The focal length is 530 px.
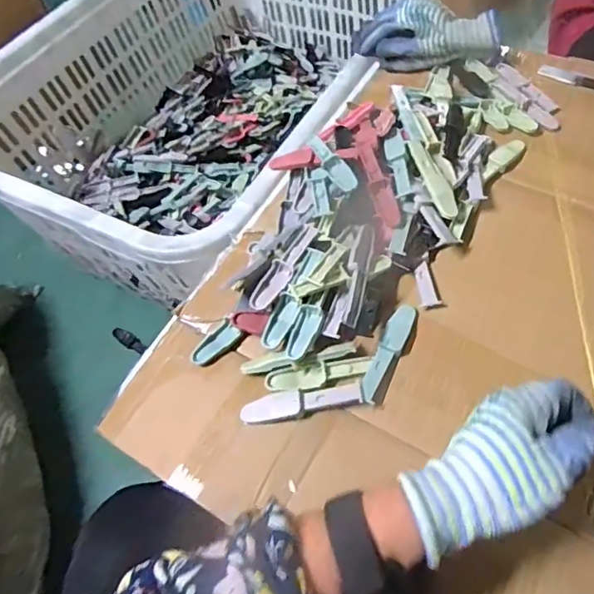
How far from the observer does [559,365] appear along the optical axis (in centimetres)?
46.1

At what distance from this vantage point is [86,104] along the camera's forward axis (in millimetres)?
1044

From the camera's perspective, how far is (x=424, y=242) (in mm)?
530

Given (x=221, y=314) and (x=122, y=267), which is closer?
(x=221, y=314)

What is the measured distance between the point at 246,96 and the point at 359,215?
0.780 metres

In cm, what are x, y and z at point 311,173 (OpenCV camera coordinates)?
(1.8, -13.9, 57.6)

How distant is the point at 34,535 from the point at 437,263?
2.223 ft

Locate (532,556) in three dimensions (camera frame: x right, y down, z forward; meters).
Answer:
(0.173, 0.186, 0.387)

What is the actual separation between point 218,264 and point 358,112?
10.31 inches

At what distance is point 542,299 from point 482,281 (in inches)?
2.35

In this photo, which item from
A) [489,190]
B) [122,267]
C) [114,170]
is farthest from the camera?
[114,170]

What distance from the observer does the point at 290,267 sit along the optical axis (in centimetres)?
51.8

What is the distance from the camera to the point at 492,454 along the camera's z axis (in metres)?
0.303

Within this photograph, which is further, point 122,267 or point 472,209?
point 122,267

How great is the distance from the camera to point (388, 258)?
51.8 centimetres

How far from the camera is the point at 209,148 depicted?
1.129 metres

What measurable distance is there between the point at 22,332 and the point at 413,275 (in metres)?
0.841

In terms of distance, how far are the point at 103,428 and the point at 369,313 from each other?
0.261m

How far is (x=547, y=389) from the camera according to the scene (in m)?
0.318

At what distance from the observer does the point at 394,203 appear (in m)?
0.537

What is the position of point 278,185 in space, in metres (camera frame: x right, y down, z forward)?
(-0.020, -0.137, 0.630)

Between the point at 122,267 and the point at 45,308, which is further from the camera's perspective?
the point at 45,308

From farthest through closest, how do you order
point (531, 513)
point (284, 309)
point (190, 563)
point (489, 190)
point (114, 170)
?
1. point (114, 170)
2. point (489, 190)
3. point (284, 309)
4. point (190, 563)
5. point (531, 513)
